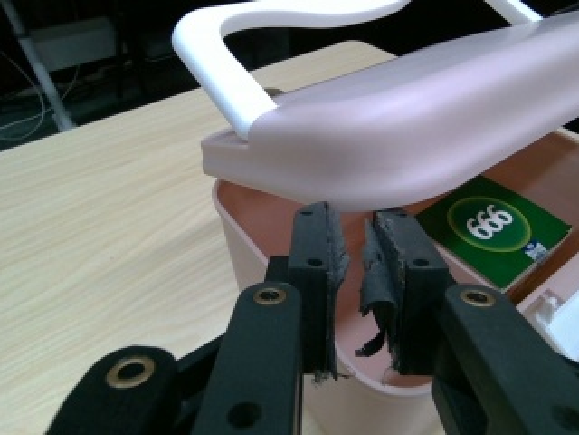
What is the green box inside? the pink container
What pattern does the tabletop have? light wood grain
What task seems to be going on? opening or closing a pink container
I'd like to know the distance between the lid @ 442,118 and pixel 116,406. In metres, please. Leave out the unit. 0.089
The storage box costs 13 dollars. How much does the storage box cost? 13 dollars
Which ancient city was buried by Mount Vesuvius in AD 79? Pompeii was buried by the eruption of Mount Vesuvius.
